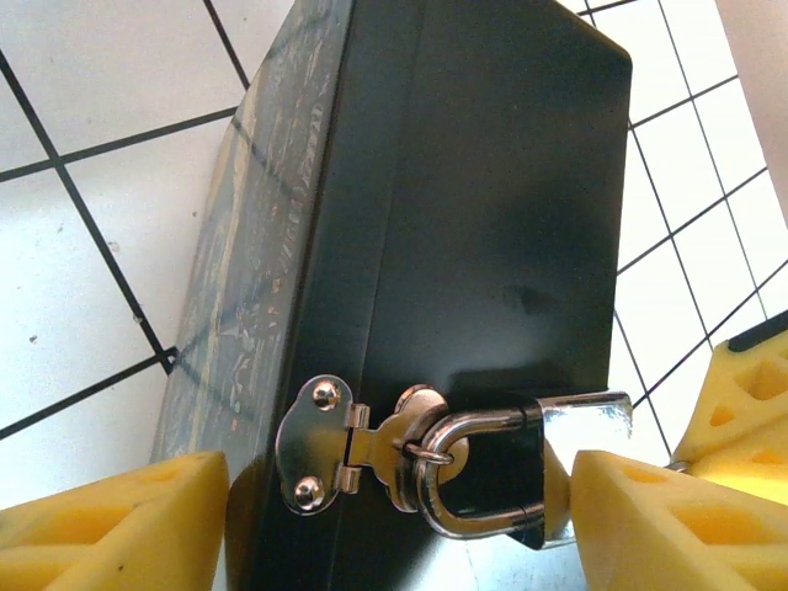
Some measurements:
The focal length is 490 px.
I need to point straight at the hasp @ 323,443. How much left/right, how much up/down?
left: 1.4 cm, then up: 0.6 cm
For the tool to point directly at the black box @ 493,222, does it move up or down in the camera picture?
up
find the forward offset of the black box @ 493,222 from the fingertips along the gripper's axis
5.1 cm
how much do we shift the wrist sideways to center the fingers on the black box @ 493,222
right: 2.4 cm
